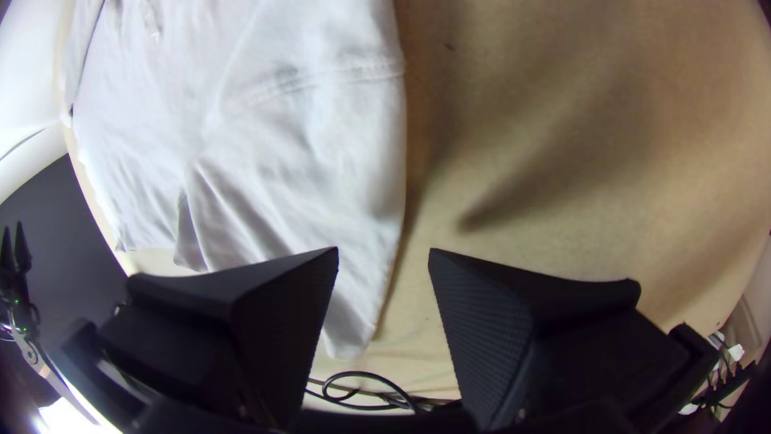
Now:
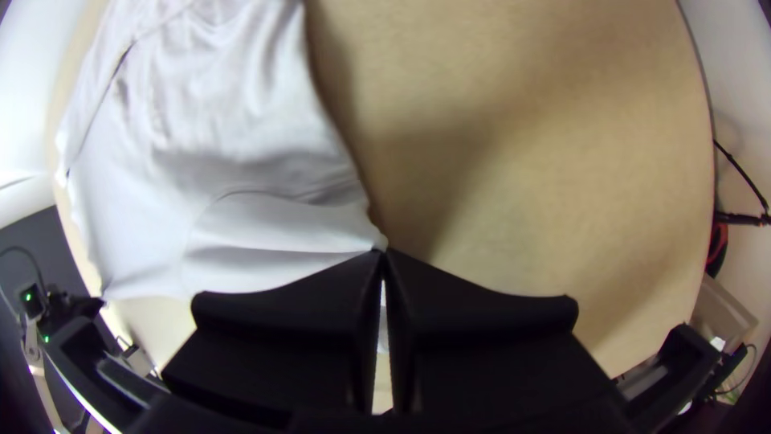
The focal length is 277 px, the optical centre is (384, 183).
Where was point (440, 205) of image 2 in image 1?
[565, 117]
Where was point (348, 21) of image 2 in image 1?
out of view
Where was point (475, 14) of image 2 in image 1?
out of view
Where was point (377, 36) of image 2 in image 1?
out of view
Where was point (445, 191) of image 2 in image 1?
[574, 97]
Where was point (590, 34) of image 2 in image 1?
out of view
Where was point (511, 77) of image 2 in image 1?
out of view
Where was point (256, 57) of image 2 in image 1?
out of view
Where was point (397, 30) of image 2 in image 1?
out of view
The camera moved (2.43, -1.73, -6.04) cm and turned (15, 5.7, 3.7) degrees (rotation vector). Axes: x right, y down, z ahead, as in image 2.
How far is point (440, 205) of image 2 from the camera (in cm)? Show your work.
In image 1: (565, 117)
Lens distortion: too large to triangulate
Depth ≈ 15.3 cm
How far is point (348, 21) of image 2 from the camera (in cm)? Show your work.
In image 1: out of view, so can't triangulate
Depth ≈ 13.7 cm
